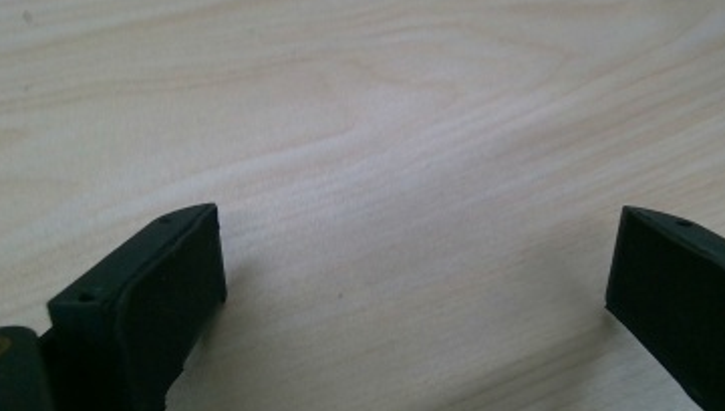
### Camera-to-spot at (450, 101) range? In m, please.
0.127 meters

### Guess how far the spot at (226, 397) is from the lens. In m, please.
0.095 meters

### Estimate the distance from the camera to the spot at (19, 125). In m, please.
0.124 meters

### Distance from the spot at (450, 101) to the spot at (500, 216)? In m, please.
0.038 meters

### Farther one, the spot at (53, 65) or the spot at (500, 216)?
the spot at (53, 65)

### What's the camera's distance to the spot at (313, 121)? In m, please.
0.124 meters

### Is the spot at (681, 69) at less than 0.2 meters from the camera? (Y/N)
Y

